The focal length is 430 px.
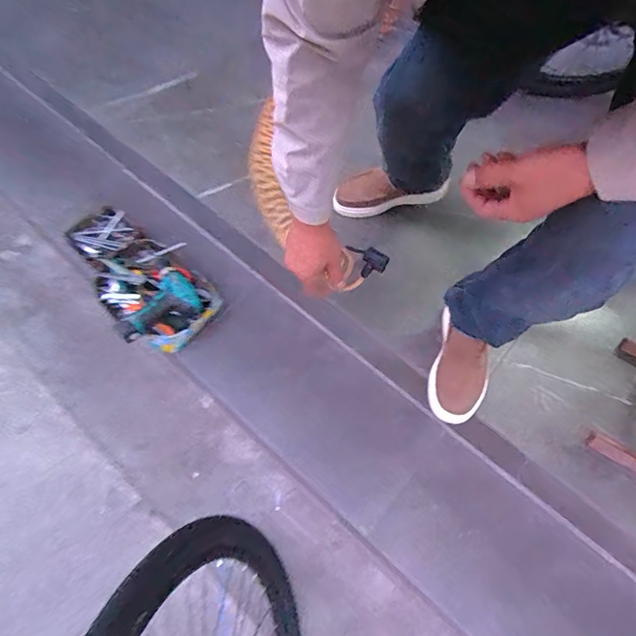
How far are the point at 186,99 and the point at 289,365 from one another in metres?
0.858

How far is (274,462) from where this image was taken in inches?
44.01

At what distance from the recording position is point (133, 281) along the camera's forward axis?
1.121 meters

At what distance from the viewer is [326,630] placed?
0.923 m

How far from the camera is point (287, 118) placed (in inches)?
18.97

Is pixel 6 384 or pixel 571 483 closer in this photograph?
pixel 571 483

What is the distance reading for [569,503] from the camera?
2.656ft

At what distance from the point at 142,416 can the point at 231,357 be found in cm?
29.3

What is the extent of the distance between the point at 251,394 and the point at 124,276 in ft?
1.465

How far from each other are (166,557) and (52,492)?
61.8cm

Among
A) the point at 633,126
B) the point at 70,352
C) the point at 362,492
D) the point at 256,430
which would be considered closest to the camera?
the point at 633,126

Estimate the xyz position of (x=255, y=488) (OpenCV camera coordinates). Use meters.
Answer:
(-0.156, 0.422, 1.075)

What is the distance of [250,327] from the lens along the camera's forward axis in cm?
113.9

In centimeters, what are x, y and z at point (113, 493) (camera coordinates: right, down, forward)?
(-49.0, 42.1, 103.8)

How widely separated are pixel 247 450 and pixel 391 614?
0.492 m

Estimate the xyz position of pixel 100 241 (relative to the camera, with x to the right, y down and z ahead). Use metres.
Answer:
(-0.586, -0.207, 1.169)

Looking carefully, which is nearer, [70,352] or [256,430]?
[256,430]

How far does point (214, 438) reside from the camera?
1.135m

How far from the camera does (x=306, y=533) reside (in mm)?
1027

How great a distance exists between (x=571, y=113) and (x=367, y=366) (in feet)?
2.989

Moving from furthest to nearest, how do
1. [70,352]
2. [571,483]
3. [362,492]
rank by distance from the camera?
[70,352]
[362,492]
[571,483]

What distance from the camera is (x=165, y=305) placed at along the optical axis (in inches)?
40.38

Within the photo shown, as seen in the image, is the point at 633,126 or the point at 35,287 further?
the point at 35,287
